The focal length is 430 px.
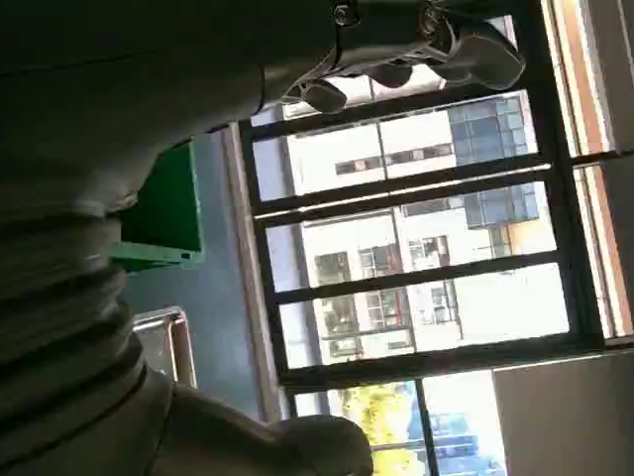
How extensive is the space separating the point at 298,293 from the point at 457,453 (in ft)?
5.05

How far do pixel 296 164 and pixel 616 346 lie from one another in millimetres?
2497

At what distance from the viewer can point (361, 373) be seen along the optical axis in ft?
9.74

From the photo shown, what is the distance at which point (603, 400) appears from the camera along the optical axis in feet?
8.38

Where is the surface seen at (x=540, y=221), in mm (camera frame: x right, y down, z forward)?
(1524, -112, 2763)

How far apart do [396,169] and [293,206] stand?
2.627ft

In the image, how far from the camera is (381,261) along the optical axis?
118.31 inches

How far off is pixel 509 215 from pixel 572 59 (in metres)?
1.11

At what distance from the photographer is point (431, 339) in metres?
2.90

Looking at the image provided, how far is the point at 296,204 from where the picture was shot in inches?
124.43

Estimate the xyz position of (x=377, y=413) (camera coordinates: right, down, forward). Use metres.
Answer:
(0.427, 1.213, 2.903)

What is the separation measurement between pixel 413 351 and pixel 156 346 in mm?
2659

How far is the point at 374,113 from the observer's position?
120.21 inches

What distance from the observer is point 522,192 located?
279.8 centimetres

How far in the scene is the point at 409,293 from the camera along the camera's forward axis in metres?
2.95

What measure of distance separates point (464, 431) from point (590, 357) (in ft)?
3.15

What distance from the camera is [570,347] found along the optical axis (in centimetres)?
263.4

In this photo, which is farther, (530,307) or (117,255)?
(530,307)

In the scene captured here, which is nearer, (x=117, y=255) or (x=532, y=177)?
(x=117, y=255)

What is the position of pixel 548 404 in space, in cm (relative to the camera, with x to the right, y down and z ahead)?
(151.5, 108.8, 263.3)

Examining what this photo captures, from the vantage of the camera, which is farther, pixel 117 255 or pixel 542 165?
pixel 542 165
